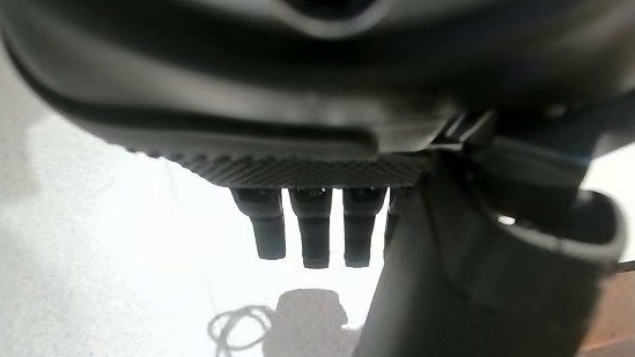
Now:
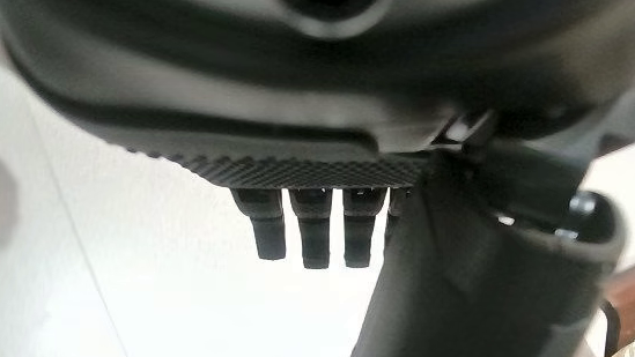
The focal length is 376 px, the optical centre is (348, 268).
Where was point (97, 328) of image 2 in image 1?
[163, 203]
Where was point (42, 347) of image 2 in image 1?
[106, 212]
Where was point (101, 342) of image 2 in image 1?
[165, 218]
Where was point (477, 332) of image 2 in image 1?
on the gripper
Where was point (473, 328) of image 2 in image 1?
on the gripper
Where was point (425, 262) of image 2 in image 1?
on the gripper
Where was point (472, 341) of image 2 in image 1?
on the gripper
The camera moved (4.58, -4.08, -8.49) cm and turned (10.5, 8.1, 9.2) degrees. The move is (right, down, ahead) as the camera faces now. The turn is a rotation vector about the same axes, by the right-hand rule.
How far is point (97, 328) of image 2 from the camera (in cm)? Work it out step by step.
Same point in image 1: (163, 203)
Lens distortion: small
Corrected for the turn = (163, 203) rotated by (-10.5, -8.1, -9.2) degrees = (90, 307)
Disparity in y = 307 - 328 = -21 px
Pixels from centre = 307 - 268 = 39 px
Depth = (focal length * move down - pixels from centre * move ahead) / disparity = (376 * (-4.08) - 39 * (-8.49)) / (-21) = (-1534.08 - (-331.11)) / (-21) = -1202.97 / (-21) = 57.3 cm
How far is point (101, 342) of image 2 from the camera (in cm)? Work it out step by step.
Same point in image 1: (165, 218)
Lens distortion: small
Corrected for the turn = (165, 218) rotated by (-10.5, -8.1, -9.2) degrees = (94, 323)
Disparity in y = 323 - 342 = -19 px
Pixels from centre = 323 - 268 = 55 px
Depth = (focal length * move down - pixels from centre * move ahead) / disparity = (376 * (-4.08) - 55 * (-8.49)) / (-19) = (-1534.08 - (-466.95)) / (-19) = -1067.13 / (-19) = 56.2 cm
